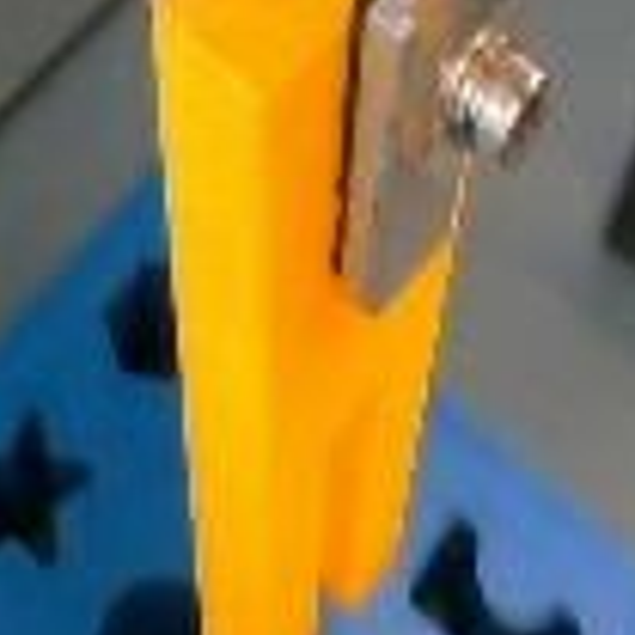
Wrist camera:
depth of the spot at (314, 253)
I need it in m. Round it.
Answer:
0.14 metres.
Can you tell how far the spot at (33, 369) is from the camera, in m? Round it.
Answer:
0.33 metres.
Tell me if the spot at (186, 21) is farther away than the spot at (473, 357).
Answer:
No.
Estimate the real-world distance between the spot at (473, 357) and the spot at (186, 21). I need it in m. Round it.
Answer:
0.30 metres.
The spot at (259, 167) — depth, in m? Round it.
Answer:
0.12 metres.
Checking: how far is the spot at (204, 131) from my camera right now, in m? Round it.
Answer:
0.13 metres.
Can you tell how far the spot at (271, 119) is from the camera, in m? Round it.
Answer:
0.12 metres.
